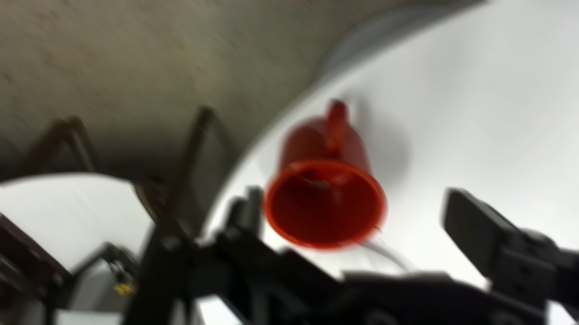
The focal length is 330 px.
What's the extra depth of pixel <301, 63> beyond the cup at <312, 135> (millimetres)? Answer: 745mm
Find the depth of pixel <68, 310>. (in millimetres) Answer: 1091mm
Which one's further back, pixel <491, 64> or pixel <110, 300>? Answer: Pixel <110, 300>
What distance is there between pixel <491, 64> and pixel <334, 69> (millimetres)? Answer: 754mm
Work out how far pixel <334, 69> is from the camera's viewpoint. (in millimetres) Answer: 986mm
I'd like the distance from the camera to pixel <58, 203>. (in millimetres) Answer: 863mm
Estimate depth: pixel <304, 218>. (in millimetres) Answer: 296mm
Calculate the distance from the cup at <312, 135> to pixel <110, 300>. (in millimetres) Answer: 1112mm
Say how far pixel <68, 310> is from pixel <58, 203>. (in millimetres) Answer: 460mm
